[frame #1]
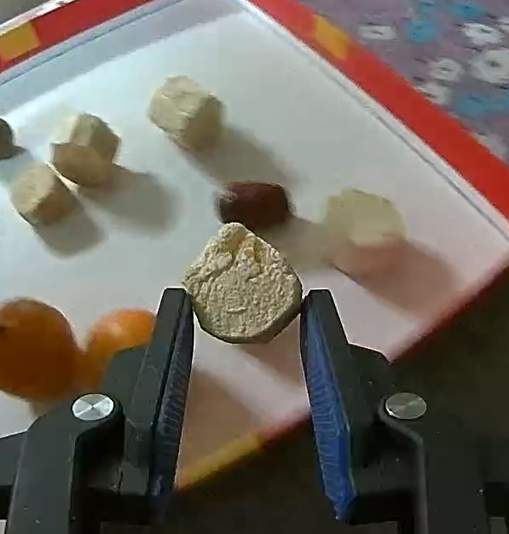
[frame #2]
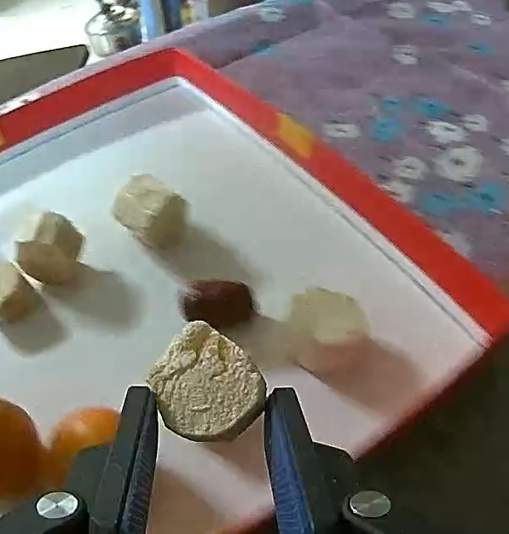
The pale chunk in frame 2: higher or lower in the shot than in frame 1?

lower

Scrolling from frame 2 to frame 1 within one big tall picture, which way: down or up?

down

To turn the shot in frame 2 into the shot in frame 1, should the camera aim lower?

yes

